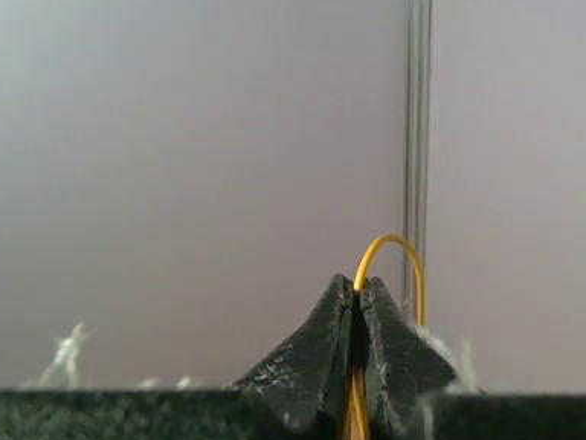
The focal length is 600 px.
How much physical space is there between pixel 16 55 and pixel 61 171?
0.515 ft

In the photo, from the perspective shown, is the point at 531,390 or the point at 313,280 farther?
the point at 313,280

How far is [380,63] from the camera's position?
3.261 feet

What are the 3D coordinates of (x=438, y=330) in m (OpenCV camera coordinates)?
(0.288, 0.218, 1.148)

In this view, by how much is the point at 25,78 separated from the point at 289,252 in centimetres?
47.7

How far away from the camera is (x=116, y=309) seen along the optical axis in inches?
36.80

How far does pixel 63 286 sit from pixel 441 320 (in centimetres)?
67.0

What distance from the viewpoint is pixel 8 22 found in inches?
29.94

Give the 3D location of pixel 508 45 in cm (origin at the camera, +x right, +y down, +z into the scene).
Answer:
(31.4, -25.5, 82.9)

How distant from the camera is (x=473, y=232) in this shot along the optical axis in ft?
3.254

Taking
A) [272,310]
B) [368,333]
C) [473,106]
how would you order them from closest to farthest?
[368,333] → [473,106] → [272,310]

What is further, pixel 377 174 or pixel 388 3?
pixel 377 174

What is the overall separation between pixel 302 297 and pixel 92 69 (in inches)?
20.18

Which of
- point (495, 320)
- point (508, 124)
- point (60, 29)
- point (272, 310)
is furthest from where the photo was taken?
point (272, 310)

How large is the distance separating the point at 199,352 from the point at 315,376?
969 mm

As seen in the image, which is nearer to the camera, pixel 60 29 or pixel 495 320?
pixel 60 29

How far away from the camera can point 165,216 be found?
920 mm

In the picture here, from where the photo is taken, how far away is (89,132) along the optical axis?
0.837 metres

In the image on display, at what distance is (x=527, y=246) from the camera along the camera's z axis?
0.880 meters

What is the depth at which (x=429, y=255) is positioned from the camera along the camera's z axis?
1.129 metres

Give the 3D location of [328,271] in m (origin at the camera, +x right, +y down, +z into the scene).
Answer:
(0.068, 0.093, 1.085)

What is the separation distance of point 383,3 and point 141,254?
1.821ft

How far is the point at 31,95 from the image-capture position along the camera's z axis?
0.796m
